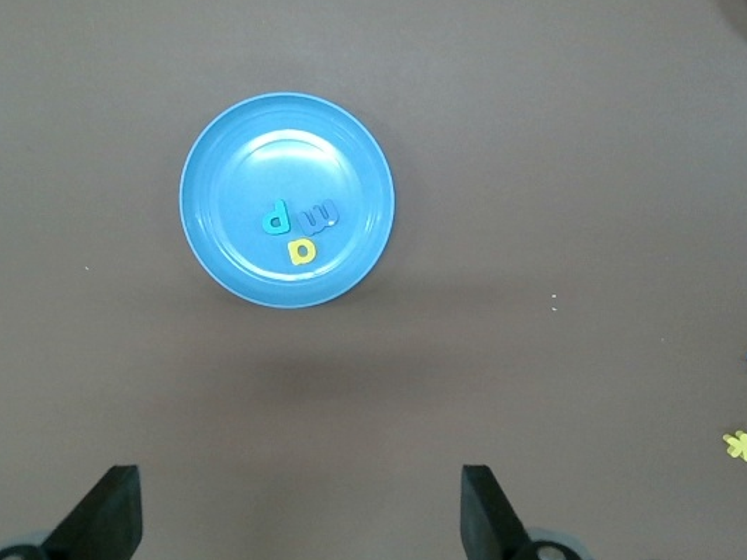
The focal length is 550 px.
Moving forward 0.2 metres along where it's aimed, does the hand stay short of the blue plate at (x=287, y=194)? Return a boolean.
true
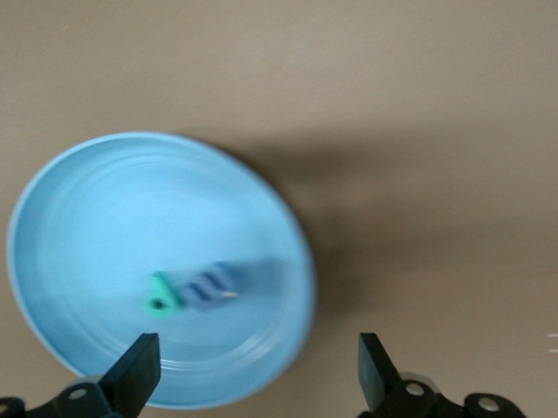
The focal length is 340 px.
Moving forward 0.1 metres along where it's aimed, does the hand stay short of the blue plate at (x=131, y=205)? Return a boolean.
false
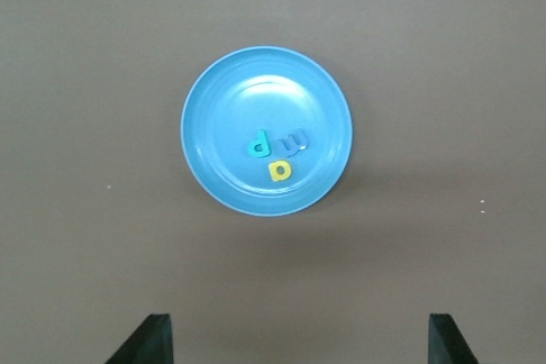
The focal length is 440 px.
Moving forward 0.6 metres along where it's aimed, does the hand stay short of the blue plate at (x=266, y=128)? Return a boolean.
false
